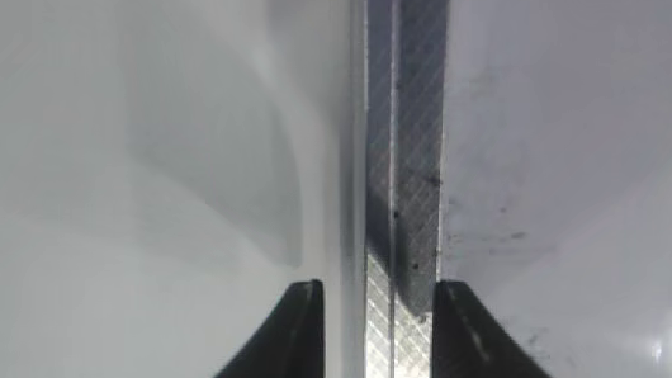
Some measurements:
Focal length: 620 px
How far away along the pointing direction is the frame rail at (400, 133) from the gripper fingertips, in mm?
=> Approx. 13 mm.
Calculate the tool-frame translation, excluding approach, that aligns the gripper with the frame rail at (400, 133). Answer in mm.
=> 4 mm right; 35 mm up.
